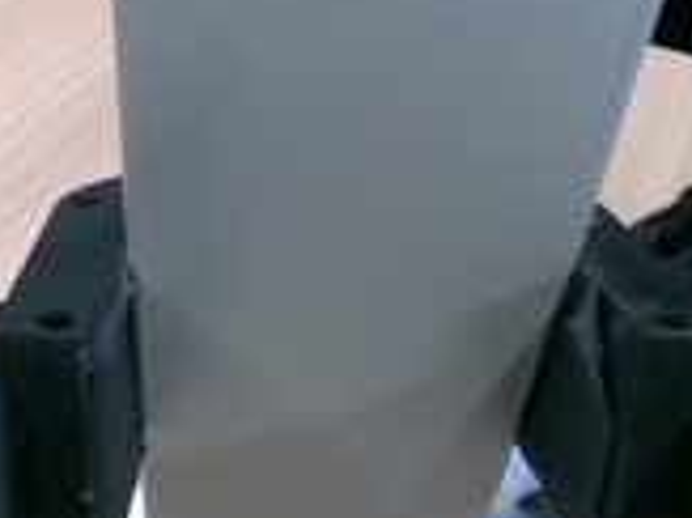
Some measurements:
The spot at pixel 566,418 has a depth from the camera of 9 cm.
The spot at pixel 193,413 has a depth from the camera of 10 cm.
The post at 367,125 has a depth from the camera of 8 cm.
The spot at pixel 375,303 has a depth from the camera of 9 cm.
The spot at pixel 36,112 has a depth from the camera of 40 cm.
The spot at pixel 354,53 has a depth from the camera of 7 cm.
